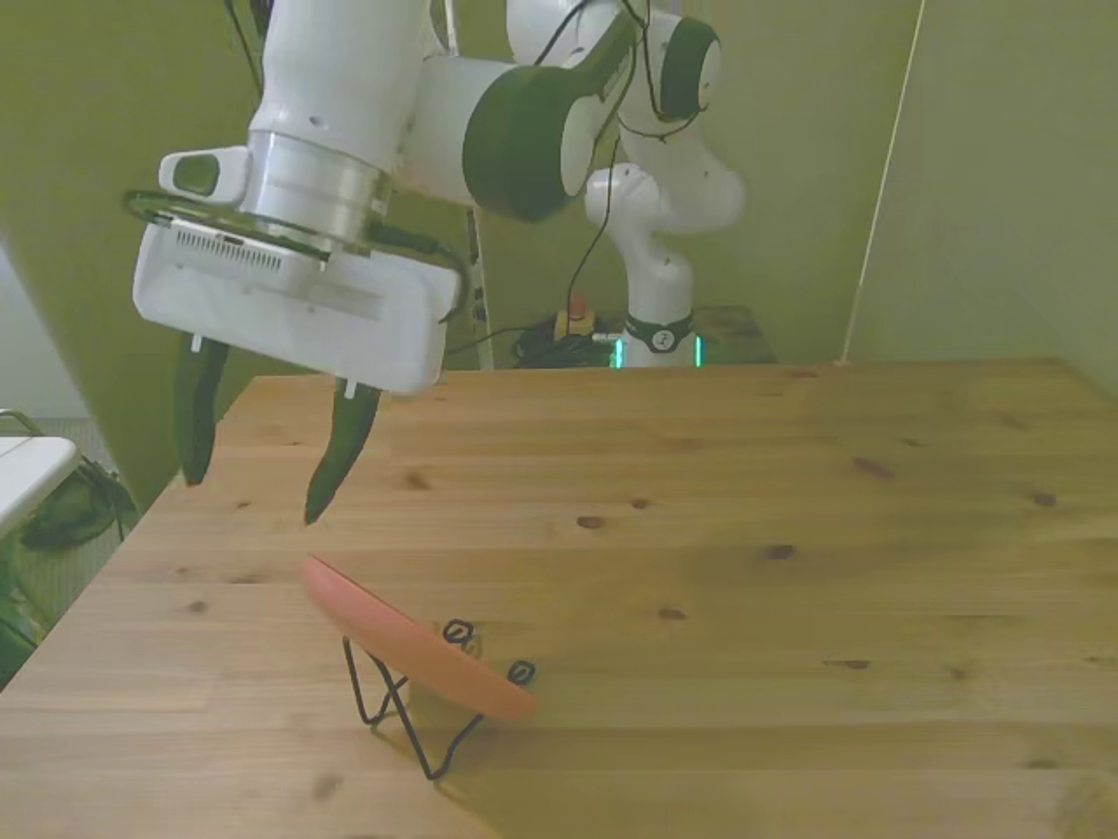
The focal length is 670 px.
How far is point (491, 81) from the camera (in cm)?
42.0
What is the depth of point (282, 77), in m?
0.37
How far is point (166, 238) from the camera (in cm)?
41.5
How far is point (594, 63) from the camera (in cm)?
47.1
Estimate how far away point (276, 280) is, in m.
0.41
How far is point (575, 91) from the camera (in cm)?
42.7
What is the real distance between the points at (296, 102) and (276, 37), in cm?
3.6
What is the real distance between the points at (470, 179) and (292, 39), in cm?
12.5
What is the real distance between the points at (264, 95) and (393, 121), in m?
0.07
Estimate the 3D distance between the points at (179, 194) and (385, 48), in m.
0.15
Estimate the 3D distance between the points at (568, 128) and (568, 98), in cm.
1.8
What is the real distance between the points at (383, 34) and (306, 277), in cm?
14.2
